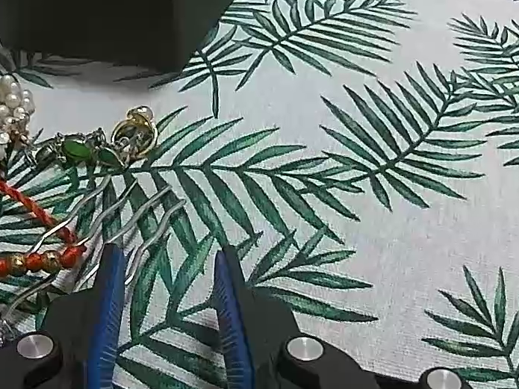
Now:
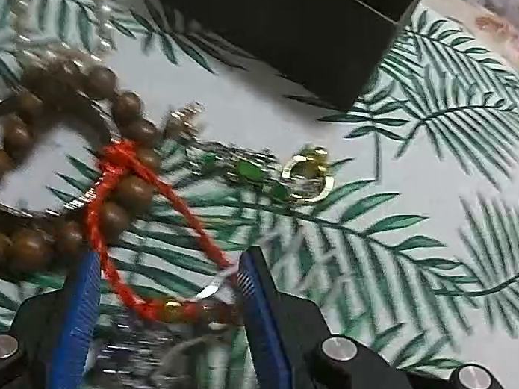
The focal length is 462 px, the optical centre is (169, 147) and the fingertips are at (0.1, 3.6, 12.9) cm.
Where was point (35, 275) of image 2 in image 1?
out of view
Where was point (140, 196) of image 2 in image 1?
out of view
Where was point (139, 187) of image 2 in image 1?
out of view
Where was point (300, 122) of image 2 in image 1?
[131, 95]
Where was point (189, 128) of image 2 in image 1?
[21, 135]
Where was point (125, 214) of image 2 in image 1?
out of view
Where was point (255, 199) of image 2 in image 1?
[89, 171]
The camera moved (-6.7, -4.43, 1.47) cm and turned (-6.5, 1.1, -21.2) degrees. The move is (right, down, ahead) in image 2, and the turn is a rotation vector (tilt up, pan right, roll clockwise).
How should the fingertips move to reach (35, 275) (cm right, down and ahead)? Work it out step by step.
In image 1: out of view, so can't triangulate
Estimated depth: about 13.9 cm
Right of the camera: about -4.3 cm
Down from the camera: about 4.1 cm
From the fingertips = (right, down, depth) - fingertips = (-4.3, 4.1, 13.9) - (0.1, 3.6, 12.9) = (-4.4, 0.5, 1.0) cm
Would the fingertips close on that exact spot? maybe
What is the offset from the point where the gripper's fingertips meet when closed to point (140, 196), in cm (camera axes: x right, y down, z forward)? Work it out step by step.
In image 1: out of view, so can't triangulate
Estimated depth: about 15.3 cm
Right of the camera = (x - centre x) * depth / focal length = (140 - 169) * 15.3 / 462 = -1.0 cm
Down from the camera = (y - centre y) * depth / focal length = (196 - 147) * 15.3 / 462 = 1.6 cm
From the fingertips = (right, down, depth) - fingertips = (-1.0, 1.6, 15.3) - (0.1, 3.6, 12.9) = (-1.1, -2.0, 2.4) cm
Would the fingertips close on that exact spot? no
